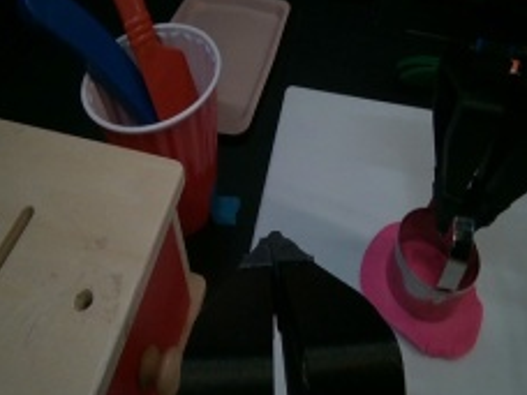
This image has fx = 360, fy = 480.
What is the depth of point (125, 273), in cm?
17.5
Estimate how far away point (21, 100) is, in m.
0.416
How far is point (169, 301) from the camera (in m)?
0.229
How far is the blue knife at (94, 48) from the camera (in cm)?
25.3
